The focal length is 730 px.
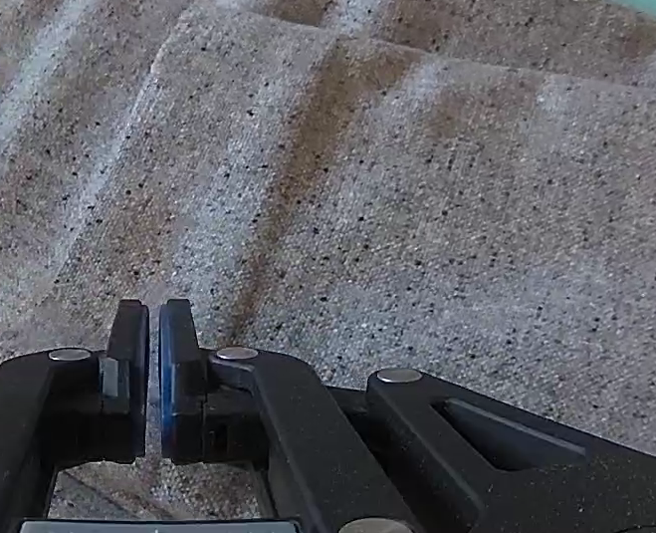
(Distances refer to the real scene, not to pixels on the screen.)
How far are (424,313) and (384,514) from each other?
11.4 cm

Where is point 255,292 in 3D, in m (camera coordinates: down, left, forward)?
(0.006, 0.018, 0.186)

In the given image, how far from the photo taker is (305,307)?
0.184 meters

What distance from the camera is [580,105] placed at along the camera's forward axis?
7.67 inches

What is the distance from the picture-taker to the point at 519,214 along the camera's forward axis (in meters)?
0.187

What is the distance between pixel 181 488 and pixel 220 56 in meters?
0.124

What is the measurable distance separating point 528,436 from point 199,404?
43mm

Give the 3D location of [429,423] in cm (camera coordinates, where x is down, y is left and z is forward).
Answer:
(1.8, -1.2, 8.7)

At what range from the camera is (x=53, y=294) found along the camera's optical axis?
190 millimetres

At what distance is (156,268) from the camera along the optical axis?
19.2 centimetres

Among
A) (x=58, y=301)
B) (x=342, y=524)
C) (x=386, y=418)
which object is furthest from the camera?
(x=58, y=301)

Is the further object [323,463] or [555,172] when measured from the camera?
[555,172]

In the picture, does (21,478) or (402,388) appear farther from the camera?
(402,388)

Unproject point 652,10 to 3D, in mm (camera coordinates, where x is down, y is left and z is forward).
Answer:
(-82, -117, 239)

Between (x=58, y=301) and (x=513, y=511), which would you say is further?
(x=58, y=301)

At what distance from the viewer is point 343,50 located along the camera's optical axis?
0.207m

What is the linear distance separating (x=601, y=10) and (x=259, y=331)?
0.137 m

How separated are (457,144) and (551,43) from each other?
46mm

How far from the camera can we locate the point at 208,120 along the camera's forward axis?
207 millimetres

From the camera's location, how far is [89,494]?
0.150 metres

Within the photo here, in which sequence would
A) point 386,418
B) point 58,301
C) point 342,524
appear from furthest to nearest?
1. point 58,301
2. point 386,418
3. point 342,524

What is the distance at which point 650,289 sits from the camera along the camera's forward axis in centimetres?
17.5
